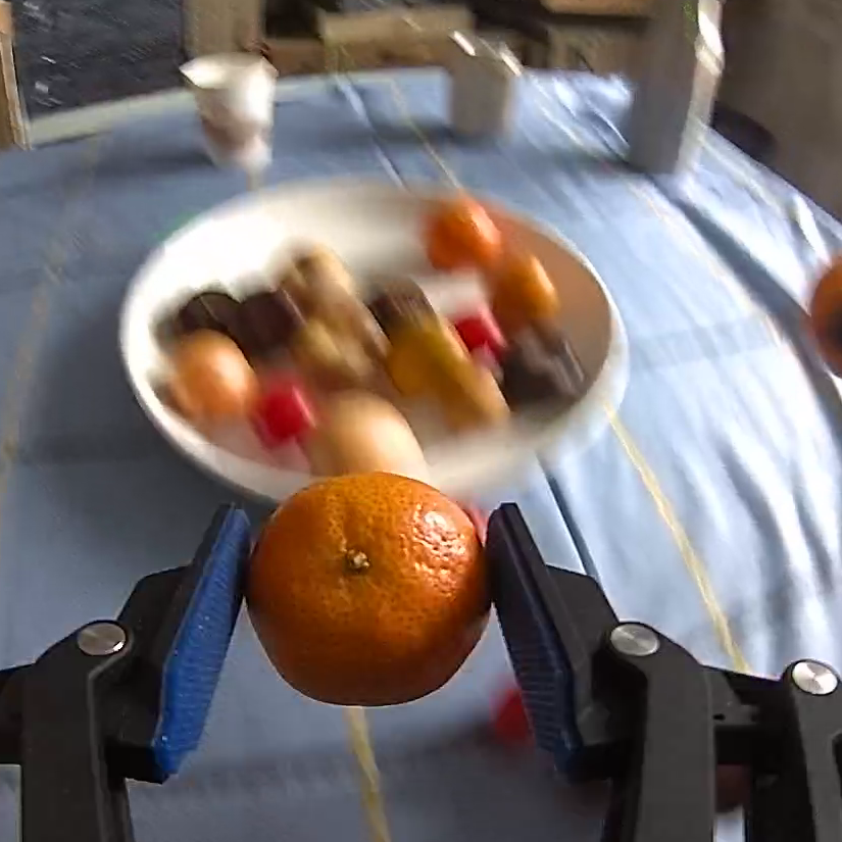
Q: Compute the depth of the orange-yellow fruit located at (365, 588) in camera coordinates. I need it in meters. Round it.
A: 0.10 m
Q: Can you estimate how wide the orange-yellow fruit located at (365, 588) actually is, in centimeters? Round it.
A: 4 cm
